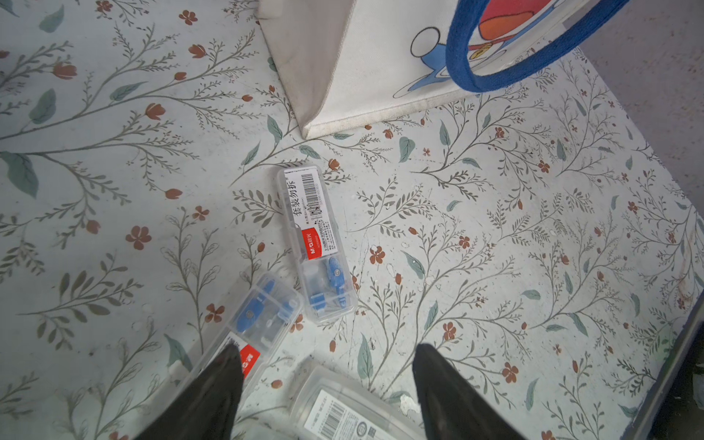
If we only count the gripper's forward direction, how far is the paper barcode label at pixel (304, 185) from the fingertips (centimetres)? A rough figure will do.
Along the tool axis, the paper barcode label at pixel (304, 185) sits beyond the tool tip by 14 centimetres.
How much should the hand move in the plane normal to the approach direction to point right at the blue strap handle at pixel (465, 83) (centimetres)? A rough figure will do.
The sideways and vertical offset from the gripper's axis to the blue strap handle at pixel (465, 83) is 10 centimetres right and 9 centimetres up.
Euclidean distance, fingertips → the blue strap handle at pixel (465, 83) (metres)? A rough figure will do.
From the end effector fingertips to the blue strap handle at pixel (465, 83) it is 0.21 metres.
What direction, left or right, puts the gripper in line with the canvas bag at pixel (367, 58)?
Relative to the gripper, the canvas bag at pixel (367, 58) is on the right.
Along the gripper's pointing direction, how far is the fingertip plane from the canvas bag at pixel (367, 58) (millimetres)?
The fingertips would draw even with the canvas bag at pixel (367, 58) after a forward move of 147 millimetres.
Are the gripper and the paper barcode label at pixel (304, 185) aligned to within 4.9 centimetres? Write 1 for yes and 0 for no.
1
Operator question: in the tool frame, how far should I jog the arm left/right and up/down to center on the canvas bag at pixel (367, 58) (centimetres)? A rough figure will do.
Aligning the claw with the canvas bag at pixel (367, 58) in the gripper frame takes 2 centimetres right and 10 centimetres up.
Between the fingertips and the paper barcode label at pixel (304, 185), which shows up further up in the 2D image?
In the 2D image, the paper barcode label at pixel (304, 185) appears further up.
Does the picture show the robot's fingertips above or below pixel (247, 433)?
In the picture, the robot's fingertips are above pixel (247, 433).
